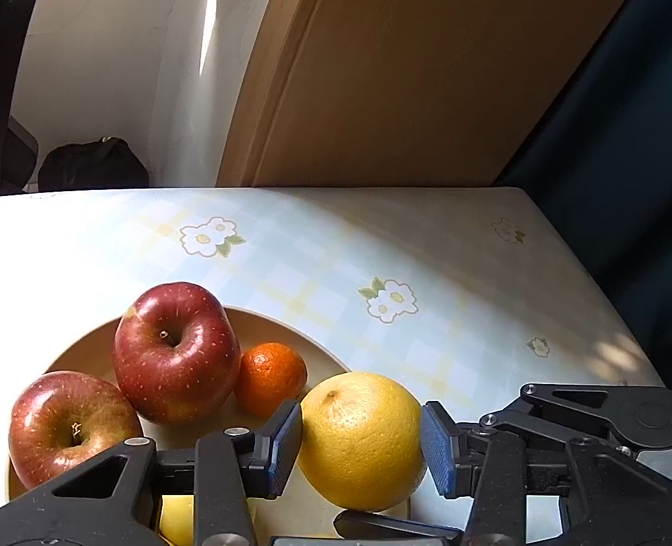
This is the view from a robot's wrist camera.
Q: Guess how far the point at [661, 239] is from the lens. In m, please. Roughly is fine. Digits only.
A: 0.44
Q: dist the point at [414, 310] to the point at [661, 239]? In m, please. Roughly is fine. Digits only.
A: 0.35
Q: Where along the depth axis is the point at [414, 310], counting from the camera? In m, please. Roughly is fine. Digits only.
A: 0.34
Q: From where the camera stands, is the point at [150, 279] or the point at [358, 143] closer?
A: point at [150, 279]
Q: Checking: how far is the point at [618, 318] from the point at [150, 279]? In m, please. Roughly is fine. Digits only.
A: 0.48
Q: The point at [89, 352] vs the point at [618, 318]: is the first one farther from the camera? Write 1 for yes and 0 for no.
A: 0
